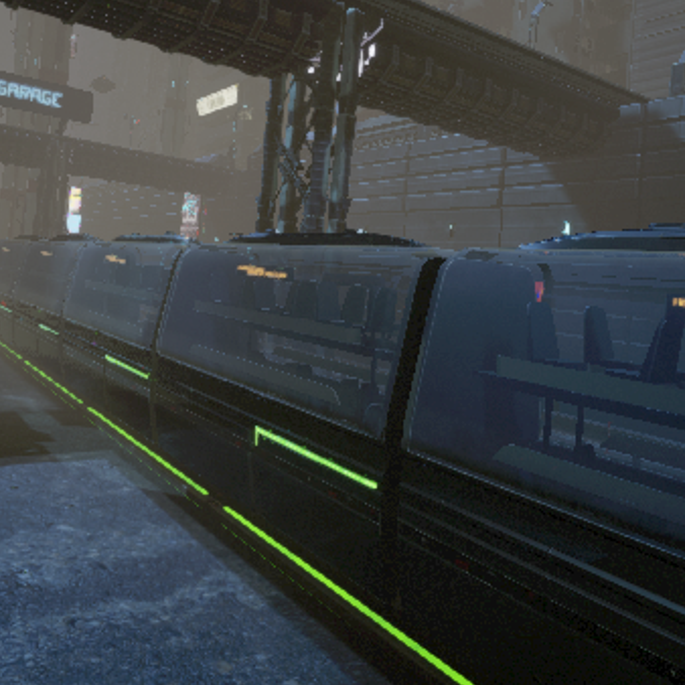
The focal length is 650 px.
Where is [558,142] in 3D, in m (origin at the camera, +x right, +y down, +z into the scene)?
(7.89, -7.50, 24.35)

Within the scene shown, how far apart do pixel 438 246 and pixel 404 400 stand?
23.8 m

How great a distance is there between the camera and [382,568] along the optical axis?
953 centimetres

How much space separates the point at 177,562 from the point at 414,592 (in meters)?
5.19

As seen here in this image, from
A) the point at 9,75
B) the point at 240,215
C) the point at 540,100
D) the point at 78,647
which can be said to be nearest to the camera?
the point at 78,647

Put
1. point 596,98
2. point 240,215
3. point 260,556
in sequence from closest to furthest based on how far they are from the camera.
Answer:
point 260,556 → point 596,98 → point 240,215

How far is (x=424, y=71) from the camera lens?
18680 mm

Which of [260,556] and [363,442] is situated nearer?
[363,442]

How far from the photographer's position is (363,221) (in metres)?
36.5

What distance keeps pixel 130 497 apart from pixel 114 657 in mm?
6226

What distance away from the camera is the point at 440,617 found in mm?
8763

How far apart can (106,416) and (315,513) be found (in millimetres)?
12714

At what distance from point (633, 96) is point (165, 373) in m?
20.0

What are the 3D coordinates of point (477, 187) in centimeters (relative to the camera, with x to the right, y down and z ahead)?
(611, -728, 3016)

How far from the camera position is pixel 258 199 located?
19398 millimetres

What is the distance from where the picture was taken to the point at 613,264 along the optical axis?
2545cm

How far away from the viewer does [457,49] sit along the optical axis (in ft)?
62.8

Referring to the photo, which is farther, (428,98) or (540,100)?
(540,100)

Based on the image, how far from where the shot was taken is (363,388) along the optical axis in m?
12.4

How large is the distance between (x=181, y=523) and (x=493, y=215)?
21.0m

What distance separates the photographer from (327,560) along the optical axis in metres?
10.6

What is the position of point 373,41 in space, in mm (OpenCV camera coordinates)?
(882, -8625, 17802)

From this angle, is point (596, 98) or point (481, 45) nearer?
point (481, 45)
